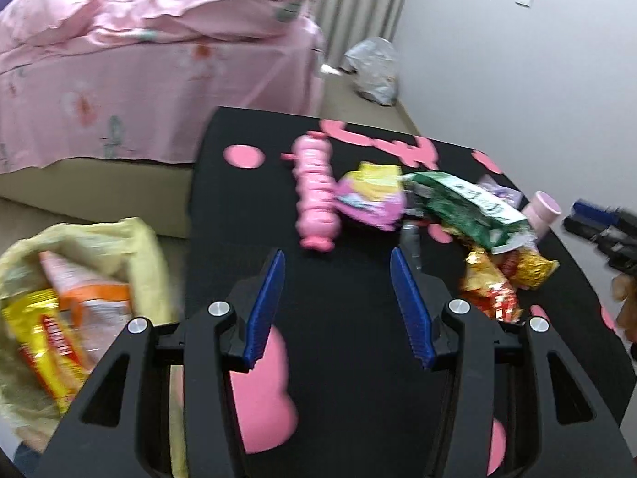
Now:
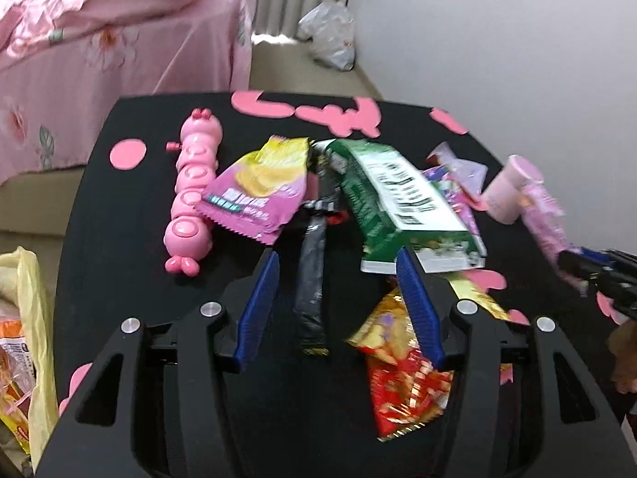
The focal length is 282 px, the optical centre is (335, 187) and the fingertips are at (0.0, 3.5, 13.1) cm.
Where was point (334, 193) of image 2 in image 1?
[418, 206]
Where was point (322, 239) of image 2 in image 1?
[416, 234]
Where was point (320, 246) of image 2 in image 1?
[416, 238]
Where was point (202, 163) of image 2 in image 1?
[324, 172]
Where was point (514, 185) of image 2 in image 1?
[540, 213]
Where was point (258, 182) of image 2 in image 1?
[369, 191]
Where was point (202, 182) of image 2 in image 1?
[327, 186]
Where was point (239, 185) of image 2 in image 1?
[356, 191]
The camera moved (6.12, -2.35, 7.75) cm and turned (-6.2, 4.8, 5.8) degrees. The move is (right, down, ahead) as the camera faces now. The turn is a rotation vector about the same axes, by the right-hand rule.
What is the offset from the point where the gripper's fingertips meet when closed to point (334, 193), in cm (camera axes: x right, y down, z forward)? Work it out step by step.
Match in image 1: (418, 206)
Lens distortion: small
Without the rotation = (418, 206) rotated by (6.2, -4.8, -5.8) degrees = (393, 168)
Disparity in x = 393 - 334 = 59 px
Pixels from centre = 393 - 335 = 58 px
Depth = (focal length × move right - pixels from centre × move ahead) / disparity = (282 × 6.12 - 58 × 7.75) / 59 = (1725.84 - 449.5) / 59 = 1276.34 / 59 = 21.6 cm
Right of the camera = (x - centre x) × depth / focal length = (334 - 335) × 21.6 / 282 = -0.1 cm
Down from the camera = (y - centre y) × depth / focal length = (193 - 187) × 21.6 / 282 = 0.5 cm
From the fingertips = (right, down, depth) - fingertips = (-0.1, 0.5, 21.6) - (0.0, 3.5, 13.1) = (-0.1, -3.0, 8.5) cm
Would closing now pinch that exact spot? no
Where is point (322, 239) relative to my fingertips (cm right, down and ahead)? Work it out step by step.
Match in image 1: (416, 234)
Lens distortion: small
Without the rotation = (416, 234) rotated by (6.2, -4.8, -5.8) degrees = (393, 196)
Disparity in x = 393 - 322 = 71 px
Pixels from centre = 393 - 335 = 58 px
Depth = (focal length × move right - pixels from centre × move ahead) / disparity = (282 × 6.12 - 58 × 7.75) / 71 = (1725.84 - 449.5) / 71 = 1276.34 / 71 = 18.0 cm
Right of the camera = (x - centre x) × depth / focal length = (322 - 335) × 18.0 / 282 = -0.8 cm
Down from the camera = (y - centre y) × depth / focal length = (239 - 187) × 18.0 / 282 = 3.3 cm
From the fingertips = (right, down, depth) - fingertips = (-0.8, 3.3, 18.0) - (0.0, 3.5, 13.1) = (-0.8, -0.2, 4.9) cm
Would closing now pinch that exact spot? no
